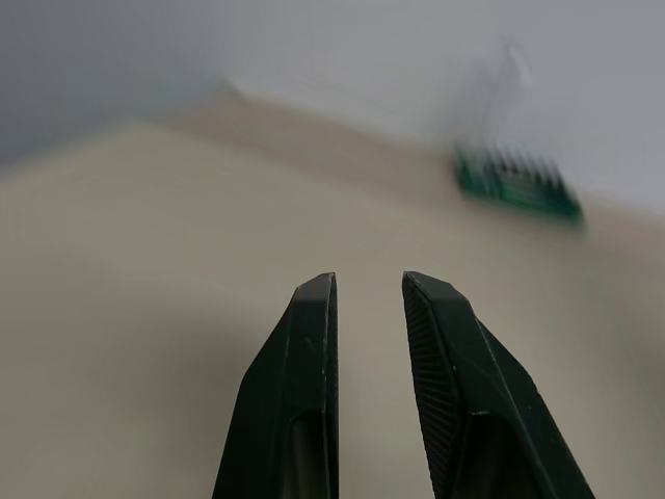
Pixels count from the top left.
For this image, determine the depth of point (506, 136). 561 millimeters
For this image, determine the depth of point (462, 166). 572 millimeters
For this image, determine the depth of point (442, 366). 65 millimeters
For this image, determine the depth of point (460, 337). 67 millimeters
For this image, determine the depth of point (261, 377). 63 millimeters
